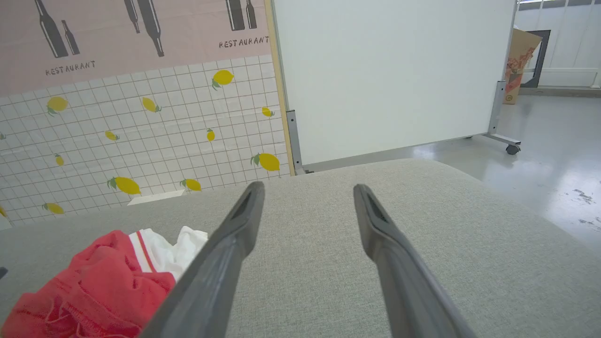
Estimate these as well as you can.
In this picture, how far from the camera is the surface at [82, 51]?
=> approx. 74.6 centimetres
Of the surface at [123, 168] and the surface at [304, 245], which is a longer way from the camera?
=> the surface at [123, 168]
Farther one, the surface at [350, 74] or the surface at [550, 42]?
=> the surface at [550, 42]
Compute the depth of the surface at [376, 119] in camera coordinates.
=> approx. 119.3 centimetres
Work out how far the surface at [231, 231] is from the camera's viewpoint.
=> approx. 7.9 centimetres
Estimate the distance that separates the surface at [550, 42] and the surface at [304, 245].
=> approx. 315.7 centimetres
